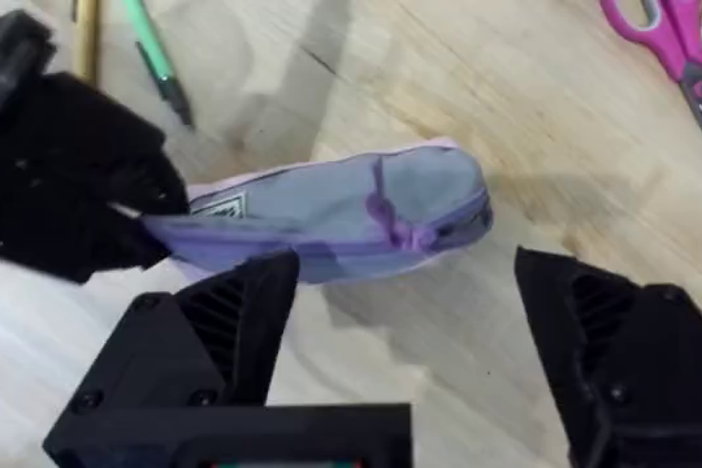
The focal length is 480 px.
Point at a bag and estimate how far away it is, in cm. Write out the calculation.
Position in the image: (376, 209)
Edge pixels: (172, 250), (488, 194)
Apparent size = sqrt((488 - 172)^2 + (250 - 194)^2) = 321 px
Actual size: about 17.6 cm
Distance = focal length * actual size / apparent size = 480 * 17.6 / 321 = 26.3 cm
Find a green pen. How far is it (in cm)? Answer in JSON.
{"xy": [151, 47], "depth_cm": 33.2}
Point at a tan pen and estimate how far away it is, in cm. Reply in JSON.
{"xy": [90, 51], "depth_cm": 33.7}
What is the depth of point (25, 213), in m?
0.205
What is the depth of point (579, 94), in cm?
34.3
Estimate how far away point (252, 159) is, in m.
0.346
